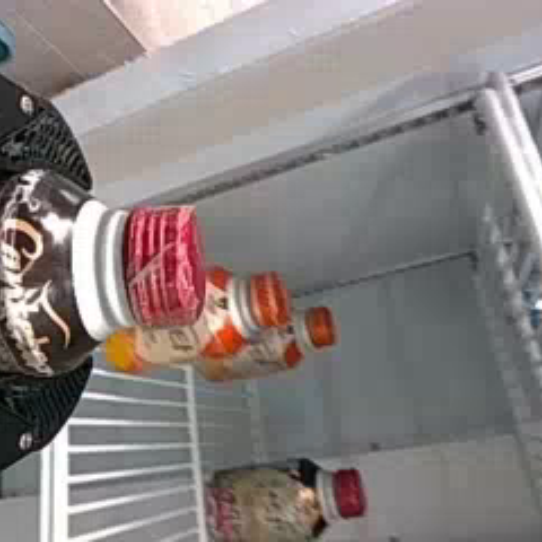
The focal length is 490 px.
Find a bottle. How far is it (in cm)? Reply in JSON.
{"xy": [272, 502], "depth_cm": 38.9}
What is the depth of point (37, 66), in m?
1.14
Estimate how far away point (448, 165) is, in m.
0.35
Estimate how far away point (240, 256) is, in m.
0.46
